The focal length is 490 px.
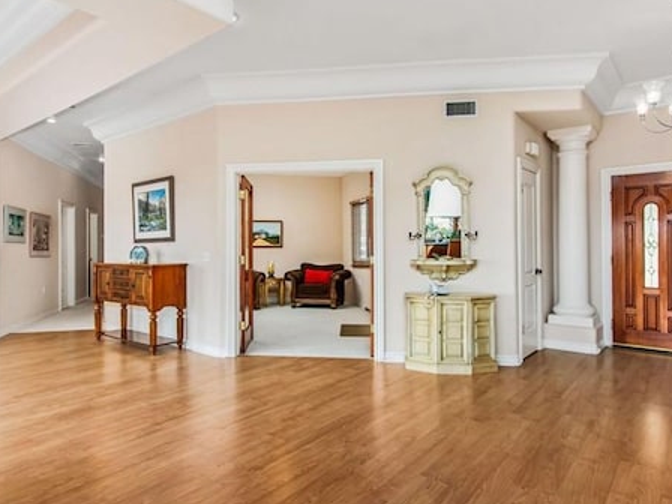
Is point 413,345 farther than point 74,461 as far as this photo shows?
Yes

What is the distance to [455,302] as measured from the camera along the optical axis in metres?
4.47

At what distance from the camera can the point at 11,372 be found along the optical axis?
181 inches

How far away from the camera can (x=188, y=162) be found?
5.48 metres

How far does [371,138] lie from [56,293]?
20.8 feet

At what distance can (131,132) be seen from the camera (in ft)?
20.5

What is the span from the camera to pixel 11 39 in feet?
12.6

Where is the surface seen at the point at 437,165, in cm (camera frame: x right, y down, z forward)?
(99, -85, 482)

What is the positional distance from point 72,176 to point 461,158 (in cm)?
725

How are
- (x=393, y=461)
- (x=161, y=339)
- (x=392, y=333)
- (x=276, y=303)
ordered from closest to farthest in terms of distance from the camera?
(x=393, y=461)
(x=392, y=333)
(x=161, y=339)
(x=276, y=303)

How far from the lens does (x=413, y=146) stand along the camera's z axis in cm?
486

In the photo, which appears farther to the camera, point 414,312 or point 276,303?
point 276,303

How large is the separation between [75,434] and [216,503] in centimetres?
134

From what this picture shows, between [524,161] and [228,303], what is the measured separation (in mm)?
3341

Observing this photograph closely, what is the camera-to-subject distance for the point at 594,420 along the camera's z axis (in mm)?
3325

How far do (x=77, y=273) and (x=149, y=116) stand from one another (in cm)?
530

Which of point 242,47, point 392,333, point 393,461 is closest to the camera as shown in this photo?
point 393,461

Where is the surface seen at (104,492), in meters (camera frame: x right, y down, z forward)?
(-1.10, 1.14, 2.39)

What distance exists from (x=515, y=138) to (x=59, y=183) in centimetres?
728

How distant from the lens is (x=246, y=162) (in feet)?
16.6

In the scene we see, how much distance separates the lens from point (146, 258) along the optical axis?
5791 millimetres

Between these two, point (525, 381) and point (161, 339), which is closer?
point (525, 381)

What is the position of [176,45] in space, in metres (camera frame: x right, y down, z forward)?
(-1.07, -1.38, 3.25)
